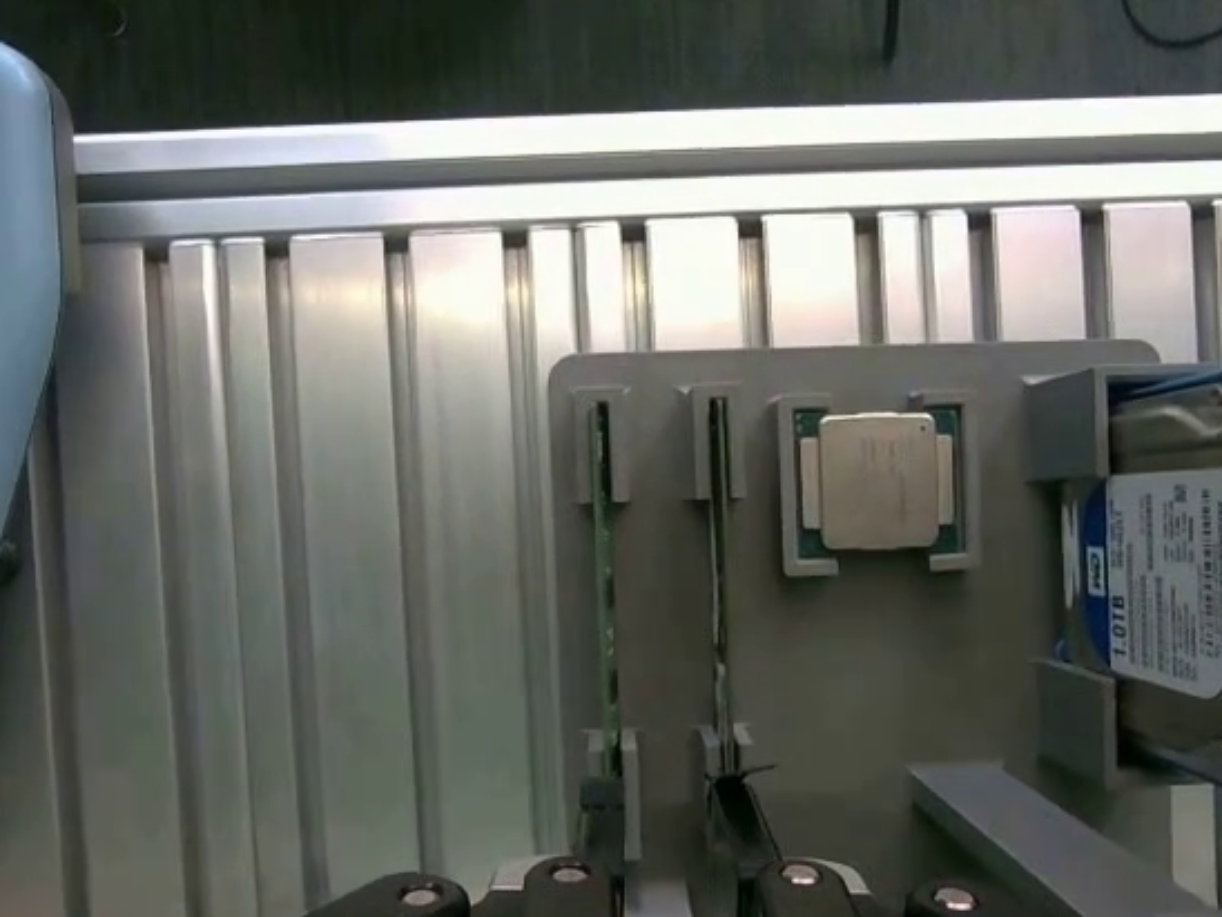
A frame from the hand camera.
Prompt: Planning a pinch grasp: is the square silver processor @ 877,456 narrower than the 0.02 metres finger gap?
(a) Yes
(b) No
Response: (b)

